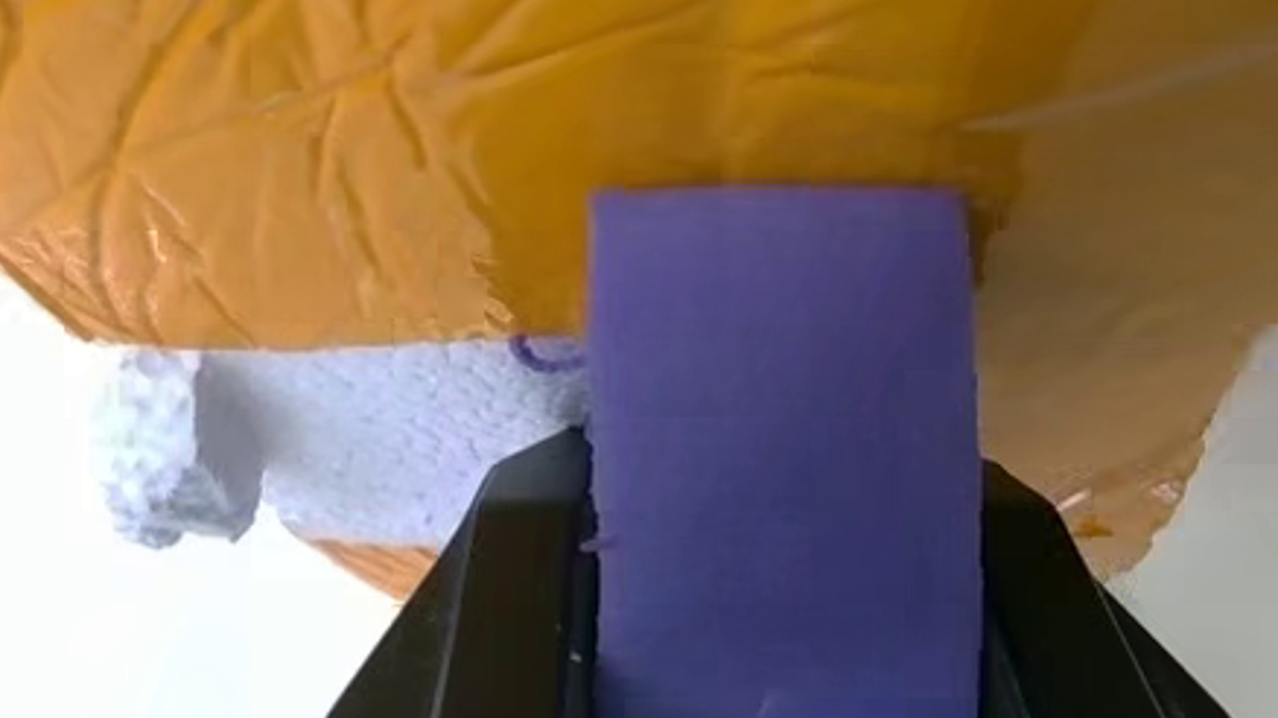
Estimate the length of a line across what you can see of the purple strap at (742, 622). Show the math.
True span ≈ 2.2 cm
Edge pixels: (602, 624), (978, 621)
Apparent span = √((978 - 602)² + (624 - 621)²) = 376 px
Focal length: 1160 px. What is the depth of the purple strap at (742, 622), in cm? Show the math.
Depth = focal length × true span / apparent span = 1160 × 2.2 / 376 = 6.8 cm
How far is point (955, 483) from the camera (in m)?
0.07
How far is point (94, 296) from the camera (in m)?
0.09
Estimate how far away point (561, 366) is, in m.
0.09
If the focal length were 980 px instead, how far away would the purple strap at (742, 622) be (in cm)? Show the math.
Depth = focal length × true span / apparent span = 980 × 2.2 / 376 = 5.7 cm
